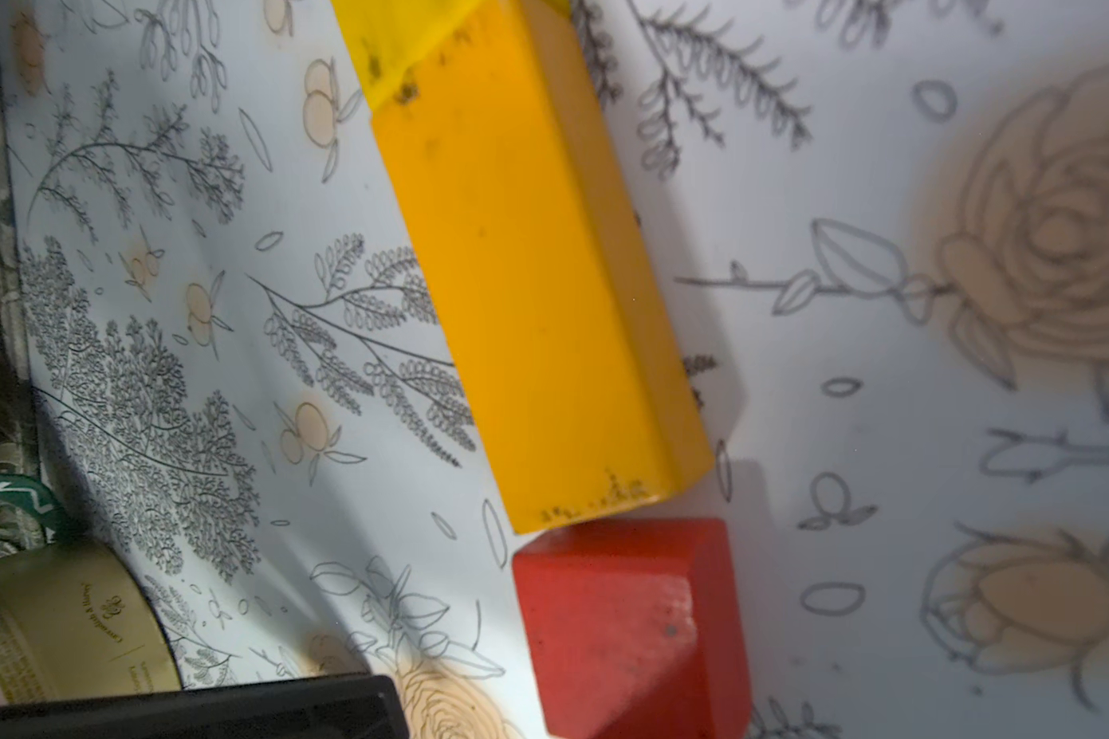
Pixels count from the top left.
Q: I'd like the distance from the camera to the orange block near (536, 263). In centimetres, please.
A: 7.1 cm.
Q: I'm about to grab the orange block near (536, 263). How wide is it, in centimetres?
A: 3.1 cm.
